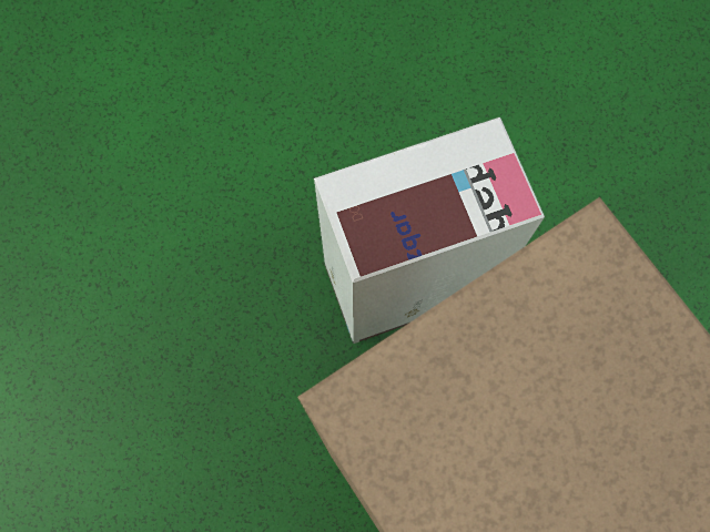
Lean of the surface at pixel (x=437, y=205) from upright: 90 degrees
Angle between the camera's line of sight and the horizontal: 74 degrees
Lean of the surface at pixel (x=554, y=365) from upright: 90 degrees
